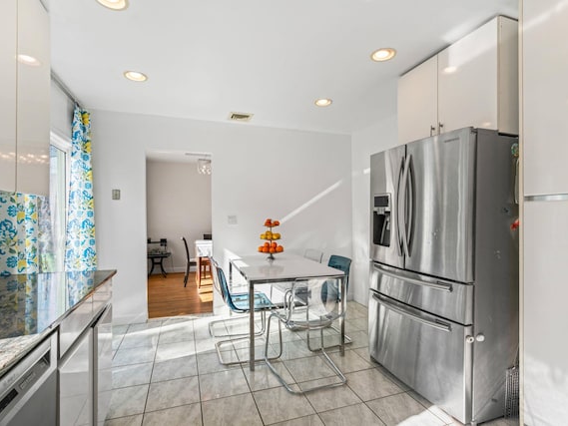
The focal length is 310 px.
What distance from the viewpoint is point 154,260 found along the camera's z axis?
6.76 metres

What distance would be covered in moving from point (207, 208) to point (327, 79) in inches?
208

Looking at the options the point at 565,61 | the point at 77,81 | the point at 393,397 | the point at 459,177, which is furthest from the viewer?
the point at 77,81

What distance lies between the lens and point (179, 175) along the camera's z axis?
7.16 metres

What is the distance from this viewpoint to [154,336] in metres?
3.20

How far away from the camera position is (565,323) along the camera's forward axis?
4.62 feet

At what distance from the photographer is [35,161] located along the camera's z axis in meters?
1.60

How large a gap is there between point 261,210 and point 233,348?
69.3 inches

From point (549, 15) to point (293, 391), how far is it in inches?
103

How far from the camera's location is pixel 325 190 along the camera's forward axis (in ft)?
14.4

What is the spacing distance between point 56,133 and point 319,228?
314cm

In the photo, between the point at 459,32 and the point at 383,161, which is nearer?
the point at 459,32

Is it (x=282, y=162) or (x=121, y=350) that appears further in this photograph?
(x=282, y=162)

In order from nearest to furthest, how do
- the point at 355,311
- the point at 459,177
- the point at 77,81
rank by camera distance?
the point at 459,177, the point at 77,81, the point at 355,311

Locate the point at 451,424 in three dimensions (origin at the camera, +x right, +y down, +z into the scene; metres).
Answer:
(1.00, 1.26, 1.83)

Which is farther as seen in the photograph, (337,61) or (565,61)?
(337,61)

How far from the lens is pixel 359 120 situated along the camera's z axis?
12.6 ft

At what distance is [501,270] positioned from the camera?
1.80 meters

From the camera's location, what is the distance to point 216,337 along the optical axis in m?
3.19

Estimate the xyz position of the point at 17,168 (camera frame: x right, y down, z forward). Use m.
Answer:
(-1.21, -0.20, 1.42)

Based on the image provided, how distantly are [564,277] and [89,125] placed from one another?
4.09 m

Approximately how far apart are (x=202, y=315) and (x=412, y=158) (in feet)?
10.1

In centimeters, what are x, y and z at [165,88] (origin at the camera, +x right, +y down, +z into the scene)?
(-110, -116, 287)
